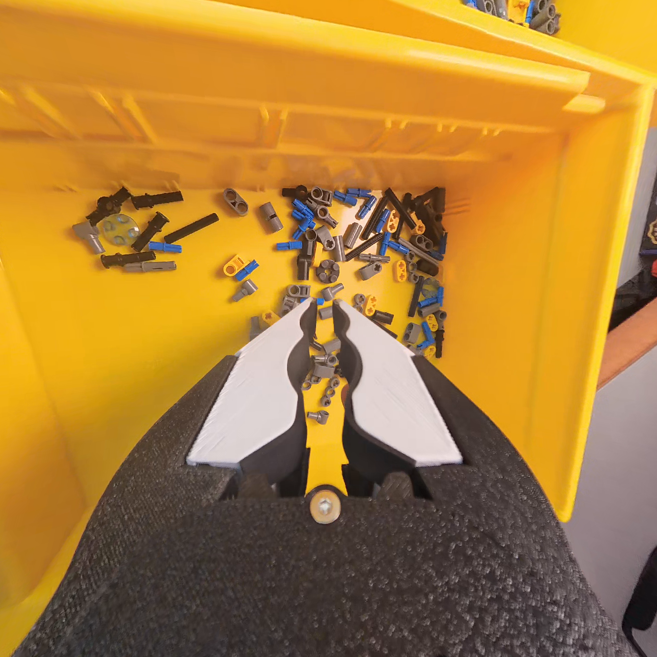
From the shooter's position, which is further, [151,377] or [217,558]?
[151,377]

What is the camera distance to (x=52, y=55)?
0.066 meters

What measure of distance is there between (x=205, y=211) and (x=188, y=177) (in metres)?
0.020

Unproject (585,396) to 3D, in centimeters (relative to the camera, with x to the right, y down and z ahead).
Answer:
(12.9, 3.4, 13.8)

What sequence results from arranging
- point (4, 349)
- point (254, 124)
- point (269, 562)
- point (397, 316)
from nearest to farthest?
point (269, 562), point (254, 124), point (4, 349), point (397, 316)

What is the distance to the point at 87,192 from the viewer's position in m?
0.139

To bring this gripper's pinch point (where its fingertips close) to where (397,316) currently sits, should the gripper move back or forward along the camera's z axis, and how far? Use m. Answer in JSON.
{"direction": "forward", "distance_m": 0.057}

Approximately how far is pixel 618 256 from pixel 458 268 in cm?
8.6

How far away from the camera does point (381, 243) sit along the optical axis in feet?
0.621

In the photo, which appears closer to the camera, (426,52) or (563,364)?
(426,52)

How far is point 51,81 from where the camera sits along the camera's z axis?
0.241ft

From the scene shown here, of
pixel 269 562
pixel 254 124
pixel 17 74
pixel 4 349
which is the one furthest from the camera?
pixel 4 349

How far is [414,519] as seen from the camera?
5.0cm

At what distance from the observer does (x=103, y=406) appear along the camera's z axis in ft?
0.532

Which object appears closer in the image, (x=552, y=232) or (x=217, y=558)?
(x=217, y=558)

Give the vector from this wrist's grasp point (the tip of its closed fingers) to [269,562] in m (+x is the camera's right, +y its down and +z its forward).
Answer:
(-0.010, 0.052, -0.108)

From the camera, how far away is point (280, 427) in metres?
0.070

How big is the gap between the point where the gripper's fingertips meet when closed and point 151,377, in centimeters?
11.7

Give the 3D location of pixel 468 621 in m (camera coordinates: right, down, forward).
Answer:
(0.020, 0.042, 0.039)

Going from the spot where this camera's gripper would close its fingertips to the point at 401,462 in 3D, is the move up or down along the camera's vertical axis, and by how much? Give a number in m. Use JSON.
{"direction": "down", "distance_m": 0.045}

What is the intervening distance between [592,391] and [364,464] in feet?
0.454

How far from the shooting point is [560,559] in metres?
0.048

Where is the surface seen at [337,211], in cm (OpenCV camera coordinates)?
(0.6, -7.6, 17.9)

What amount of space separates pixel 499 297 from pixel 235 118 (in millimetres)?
169

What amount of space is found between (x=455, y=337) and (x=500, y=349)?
0.037 meters

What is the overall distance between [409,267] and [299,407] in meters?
0.155

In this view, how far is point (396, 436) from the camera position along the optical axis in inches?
2.71
